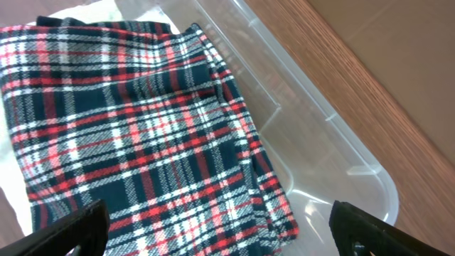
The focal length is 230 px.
Query: How much left-right adjustment before the fingers are lined up with the cloth seen at [128, 128]?
(A) 2.7 inches to the right (B) 2.7 inches to the left
Result: (B)
Query: Question for the scene: gripper goes 2 inches ahead in its facing direction — is the cloth seen at [128, 128] still beyond it?
(A) Yes (B) No
Result: (A)
